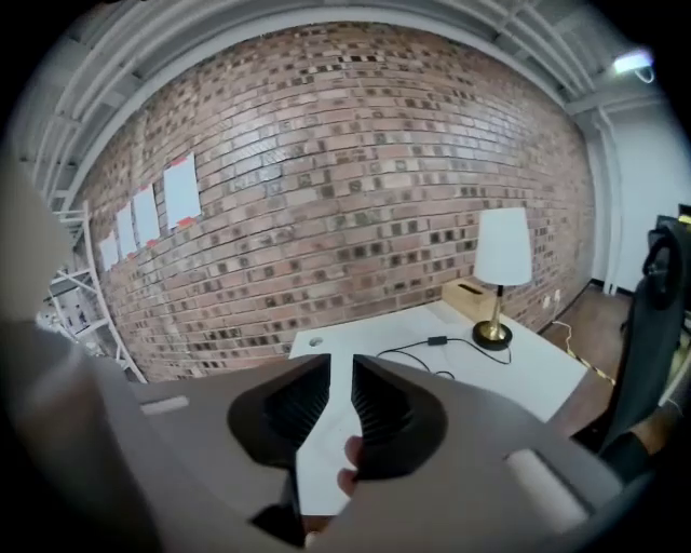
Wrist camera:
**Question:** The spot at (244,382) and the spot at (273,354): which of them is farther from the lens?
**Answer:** the spot at (273,354)

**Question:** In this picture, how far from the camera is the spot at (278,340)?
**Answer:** 687 mm

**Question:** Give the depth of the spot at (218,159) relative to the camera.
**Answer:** 483 mm

